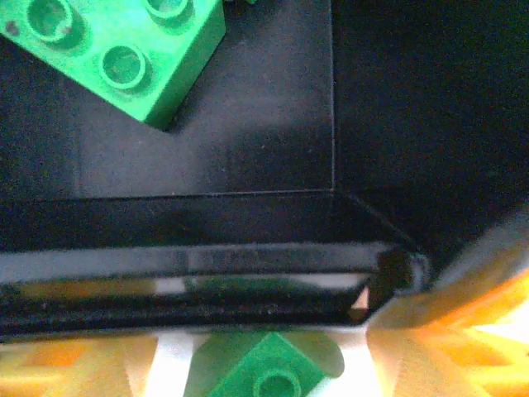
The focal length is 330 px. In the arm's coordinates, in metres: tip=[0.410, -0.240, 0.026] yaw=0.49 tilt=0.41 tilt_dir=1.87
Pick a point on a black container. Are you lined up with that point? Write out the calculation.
Black container: at (345, 140)
Going straight down, the gripper lands at: (262, 322)
Offset right in the image ≈ 0.020 m
Offset up in the image ≈ 0.050 m
Image right, in the arm's axes = (cos(yaw), sin(yaw)) = (cos(0.49), sin(0.49)) = (0.882, 0.471)
Image up, in the arm's axes = (-sin(yaw), cos(yaw)) = (-0.471, 0.882)
Move = offset right · image right + offset up · image up = 0.020 · (0.882, 0.471) + 0.050 · (-0.471, 0.882) = (-0.006, 0.054) m
New position = tip + move = (0.410, -0.240) + (-0.006, 0.054) = (0.404, -0.186) m
Length of the move = √((-0.006)² + 0.054²) = 0.054 m
Lined up (within 0.02 m)? 0.054 ≥ 0.02, so no
